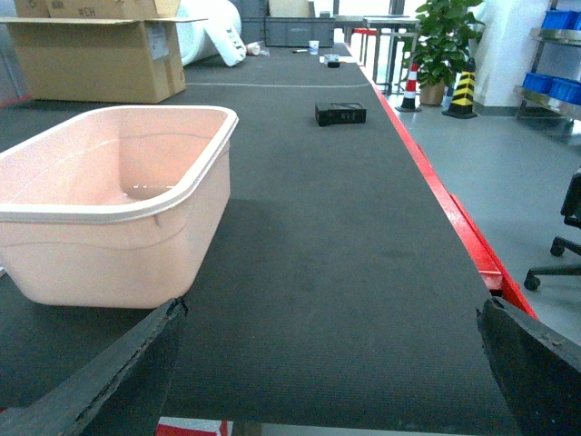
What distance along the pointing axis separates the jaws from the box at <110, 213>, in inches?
Something like 6.9 in.
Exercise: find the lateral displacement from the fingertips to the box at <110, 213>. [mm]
About 161 mm to the left.
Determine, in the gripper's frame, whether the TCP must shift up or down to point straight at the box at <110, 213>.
Shift down.
